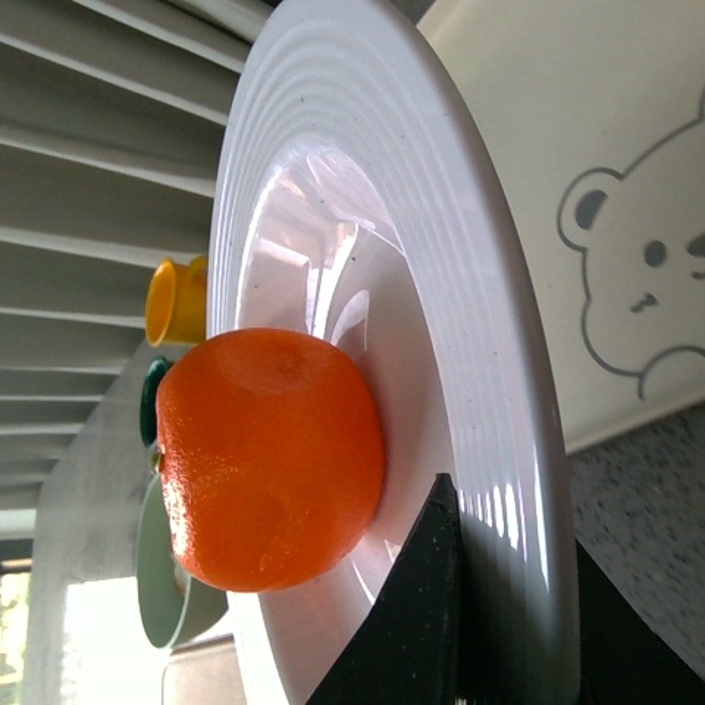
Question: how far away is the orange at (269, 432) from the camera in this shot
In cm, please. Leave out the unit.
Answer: 14.4

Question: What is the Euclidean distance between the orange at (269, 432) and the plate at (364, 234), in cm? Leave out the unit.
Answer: 5.8

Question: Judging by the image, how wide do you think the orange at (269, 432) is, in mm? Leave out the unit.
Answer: 56

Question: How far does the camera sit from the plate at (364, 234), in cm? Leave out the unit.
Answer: 15.9

